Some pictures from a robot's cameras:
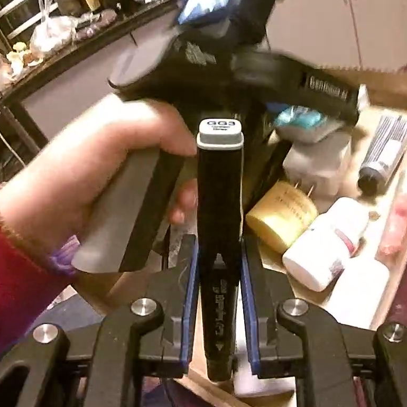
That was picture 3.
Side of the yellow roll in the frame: right.
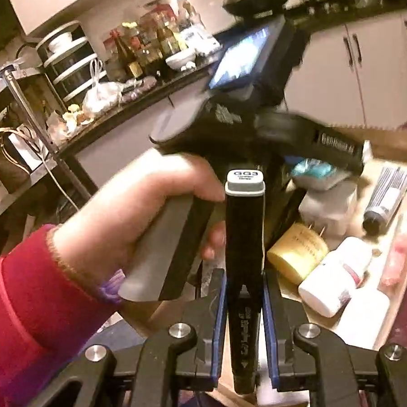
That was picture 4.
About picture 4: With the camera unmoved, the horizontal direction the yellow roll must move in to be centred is left.
